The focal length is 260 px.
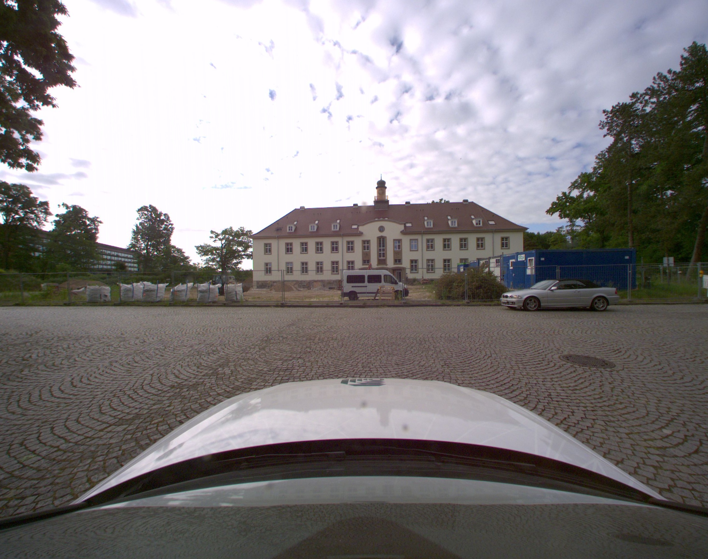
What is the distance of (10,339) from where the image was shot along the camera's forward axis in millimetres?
7387

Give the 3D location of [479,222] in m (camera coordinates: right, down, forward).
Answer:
(21.94, -10.08, 48.36)

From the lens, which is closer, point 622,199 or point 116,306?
point 116,306

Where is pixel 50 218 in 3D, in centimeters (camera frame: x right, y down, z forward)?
(-8202, -1564, 7042)

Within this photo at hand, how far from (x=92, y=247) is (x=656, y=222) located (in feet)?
350

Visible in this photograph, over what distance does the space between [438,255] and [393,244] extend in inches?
331

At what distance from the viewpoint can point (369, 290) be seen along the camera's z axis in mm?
20802

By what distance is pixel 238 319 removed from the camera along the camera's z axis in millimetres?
10024

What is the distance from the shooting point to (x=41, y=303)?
17891mm

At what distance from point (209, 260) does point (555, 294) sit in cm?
8191

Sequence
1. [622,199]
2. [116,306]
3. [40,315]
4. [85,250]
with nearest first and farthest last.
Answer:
[40,315] < [116,306] < [622,199] < [85,250]

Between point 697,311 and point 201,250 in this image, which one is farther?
point 201,250

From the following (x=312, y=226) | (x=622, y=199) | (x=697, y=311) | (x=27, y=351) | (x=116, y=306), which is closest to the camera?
(x=27, y=351)

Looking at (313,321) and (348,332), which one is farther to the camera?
(313,321)

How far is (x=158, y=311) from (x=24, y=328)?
4331mm

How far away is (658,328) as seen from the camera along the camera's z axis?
726 cm

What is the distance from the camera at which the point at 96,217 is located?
73776mm

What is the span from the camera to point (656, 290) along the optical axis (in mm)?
15786

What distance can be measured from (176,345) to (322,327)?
370 cm

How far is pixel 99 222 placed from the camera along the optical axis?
7384 centimetres

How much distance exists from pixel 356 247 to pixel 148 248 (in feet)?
204

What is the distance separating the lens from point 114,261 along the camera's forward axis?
7555 centimetres

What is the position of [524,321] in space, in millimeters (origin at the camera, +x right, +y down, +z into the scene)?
(5435, 1400, 8727)
